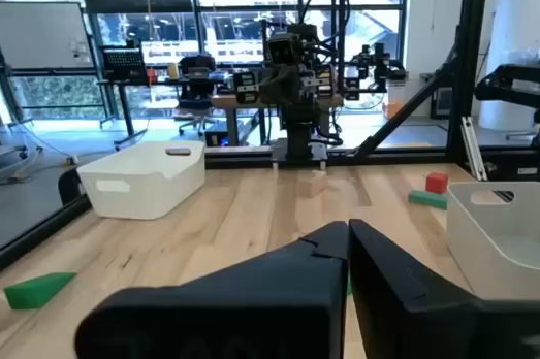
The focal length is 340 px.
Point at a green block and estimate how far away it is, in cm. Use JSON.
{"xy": [30, 293], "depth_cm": 34.6}
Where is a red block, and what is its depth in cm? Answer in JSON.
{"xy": [437, 178], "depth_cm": 62.0}
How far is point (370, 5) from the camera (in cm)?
434.3
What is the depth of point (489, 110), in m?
4.257
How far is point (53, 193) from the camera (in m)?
2.660
